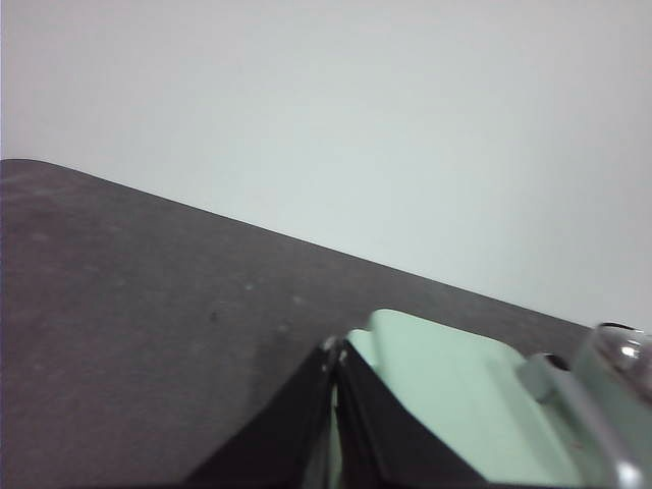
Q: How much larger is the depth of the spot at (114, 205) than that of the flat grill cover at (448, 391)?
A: ~27.9cm.
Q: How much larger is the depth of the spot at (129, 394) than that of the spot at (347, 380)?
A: ~26.7cm.
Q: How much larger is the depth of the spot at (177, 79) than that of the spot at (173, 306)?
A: ~16.6cm.
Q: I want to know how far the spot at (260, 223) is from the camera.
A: ~73.9cm.
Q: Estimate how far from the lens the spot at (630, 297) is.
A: ~85.0cm.
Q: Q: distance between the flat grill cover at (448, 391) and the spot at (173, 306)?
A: ~28.7cm.
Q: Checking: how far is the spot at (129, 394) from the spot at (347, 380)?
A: ~32.5cm.
